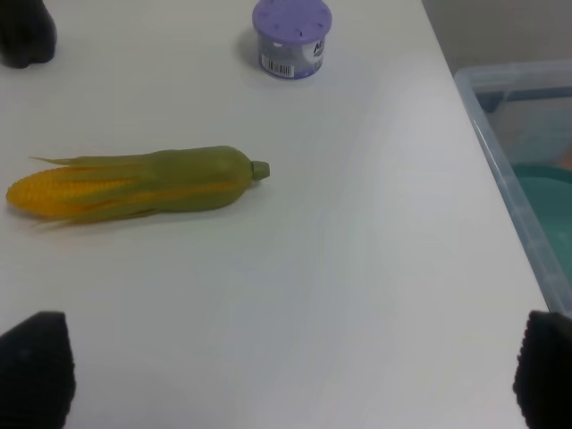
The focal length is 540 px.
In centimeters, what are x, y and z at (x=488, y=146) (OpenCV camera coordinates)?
(18.6, -6.5, 49.4)

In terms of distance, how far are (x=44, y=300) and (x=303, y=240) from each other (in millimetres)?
198

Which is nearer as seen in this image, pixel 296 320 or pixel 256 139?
pixel 296 320

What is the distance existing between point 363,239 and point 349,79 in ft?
0.651

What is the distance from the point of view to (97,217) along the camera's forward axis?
42.7cm

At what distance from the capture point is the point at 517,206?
17.90 inches

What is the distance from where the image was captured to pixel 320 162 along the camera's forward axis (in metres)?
0.484

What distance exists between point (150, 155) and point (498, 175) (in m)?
0.297

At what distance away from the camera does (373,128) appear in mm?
512

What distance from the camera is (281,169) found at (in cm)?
47.7

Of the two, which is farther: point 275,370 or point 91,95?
point 91,95

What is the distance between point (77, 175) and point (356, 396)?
0.260 m

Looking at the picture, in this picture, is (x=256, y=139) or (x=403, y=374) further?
(x=256, y=139)

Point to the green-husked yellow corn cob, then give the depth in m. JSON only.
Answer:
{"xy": [134, 182], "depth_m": 0.414}

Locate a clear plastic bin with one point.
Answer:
(528, 170)

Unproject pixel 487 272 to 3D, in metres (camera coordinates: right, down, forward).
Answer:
(0.157, 0.042, 0.418)

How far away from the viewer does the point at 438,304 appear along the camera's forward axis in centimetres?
40.1

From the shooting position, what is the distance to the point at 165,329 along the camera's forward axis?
385mm

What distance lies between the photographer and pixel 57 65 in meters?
0.549
